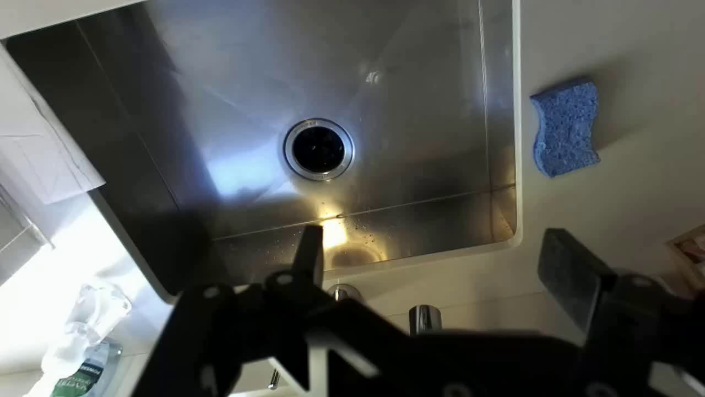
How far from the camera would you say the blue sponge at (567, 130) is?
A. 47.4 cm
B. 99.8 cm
A.
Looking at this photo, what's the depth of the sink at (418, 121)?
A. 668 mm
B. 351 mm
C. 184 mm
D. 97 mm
A.
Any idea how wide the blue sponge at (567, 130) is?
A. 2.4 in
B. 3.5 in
A.
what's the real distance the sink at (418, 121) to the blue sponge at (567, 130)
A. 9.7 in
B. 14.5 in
A.
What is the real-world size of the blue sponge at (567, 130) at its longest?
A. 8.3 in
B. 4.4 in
B.
